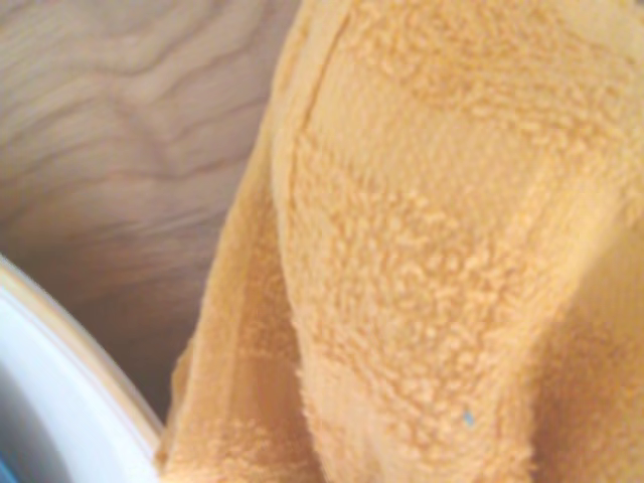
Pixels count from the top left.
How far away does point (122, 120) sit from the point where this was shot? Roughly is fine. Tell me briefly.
The estimated depth of point (122, 120) from the camera is 14 centimetres.
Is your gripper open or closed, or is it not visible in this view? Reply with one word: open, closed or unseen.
Unseen
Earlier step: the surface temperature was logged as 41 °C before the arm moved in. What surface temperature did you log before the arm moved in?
The logged surface temperature was 41 °C.
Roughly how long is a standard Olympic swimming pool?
50 metres
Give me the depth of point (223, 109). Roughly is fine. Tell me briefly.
From the viewpoint of this photo, point (223, 109) is 13 centimetres away.
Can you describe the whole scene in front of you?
A yellow-orange terry towel lies in folds across most of the right side of the view. Beneath it is a surface with a brown wood grain, and the curved rim of a white object with a tan edge shows at the lower left. The picture is somewhat blurry.
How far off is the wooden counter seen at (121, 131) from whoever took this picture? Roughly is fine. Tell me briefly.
From the viewpoint of this photo, the wooden counter seen at (121, 131) is 14 centimetres away.
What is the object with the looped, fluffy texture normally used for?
Drying or wiping things
